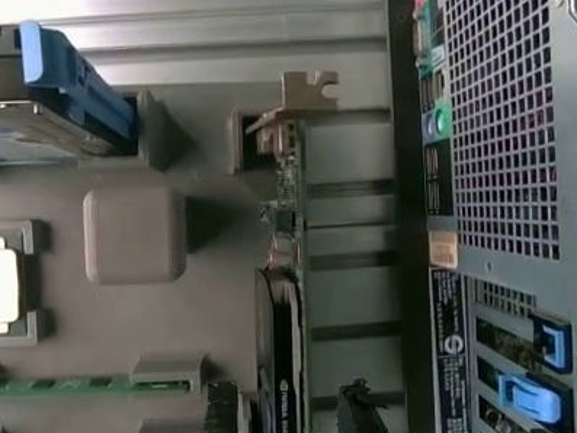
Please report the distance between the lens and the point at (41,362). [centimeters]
about 30.1 centimeters

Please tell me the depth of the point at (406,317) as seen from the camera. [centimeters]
about 30.8 centimeters

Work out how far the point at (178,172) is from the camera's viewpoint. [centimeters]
about 30.8 centimeters

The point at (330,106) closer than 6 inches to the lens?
no

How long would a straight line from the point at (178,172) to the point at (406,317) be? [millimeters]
about 145 millimeters

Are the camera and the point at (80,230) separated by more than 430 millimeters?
no

